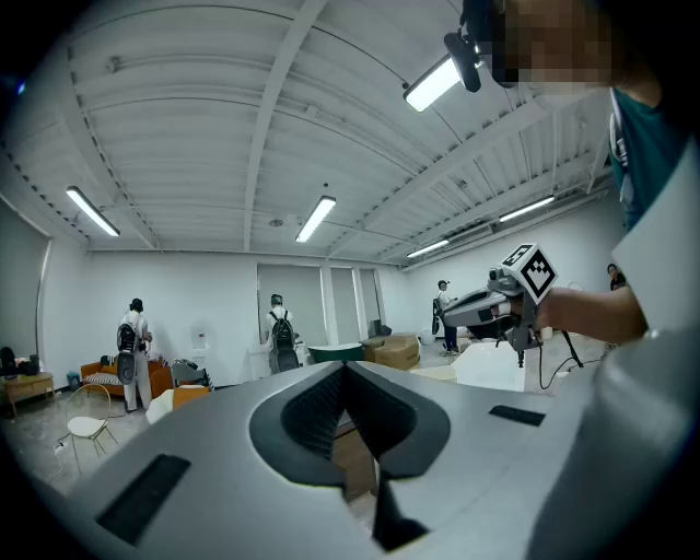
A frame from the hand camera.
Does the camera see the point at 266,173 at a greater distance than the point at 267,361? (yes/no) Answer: no
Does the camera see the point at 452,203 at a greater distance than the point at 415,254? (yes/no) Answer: no
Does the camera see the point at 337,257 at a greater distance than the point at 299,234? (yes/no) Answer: yes
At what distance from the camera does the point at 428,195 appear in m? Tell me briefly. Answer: Estimated at 2.42 m.
